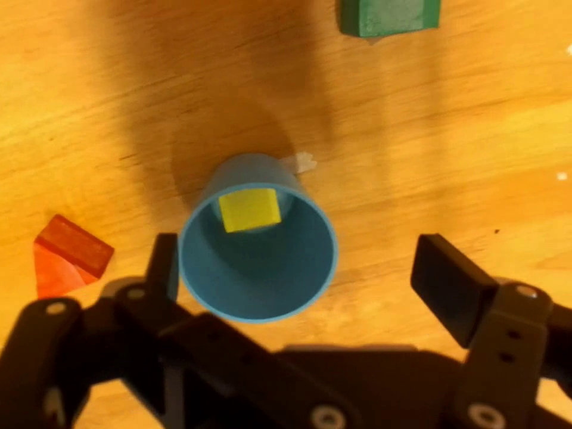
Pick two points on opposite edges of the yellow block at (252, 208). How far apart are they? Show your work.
Physical size: about 3.3 cm
Opposite edges: (221, 215), (278, 203)
Size in the image = sqrt((278 - 221)^2 + (215 - 203)^2) = 58 px
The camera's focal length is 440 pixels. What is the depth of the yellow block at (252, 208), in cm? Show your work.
Distance from the camera = focal length * physical size / size in the image = 440 * 3.3 / 58 = 25.0 cm
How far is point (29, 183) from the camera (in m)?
0.298
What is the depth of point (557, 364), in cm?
11.5
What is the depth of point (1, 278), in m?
0.331
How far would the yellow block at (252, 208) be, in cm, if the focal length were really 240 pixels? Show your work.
Distance from the camera = focal length * physical size / size in the image = 240 * 3.3 / 58 = 13.7 cm
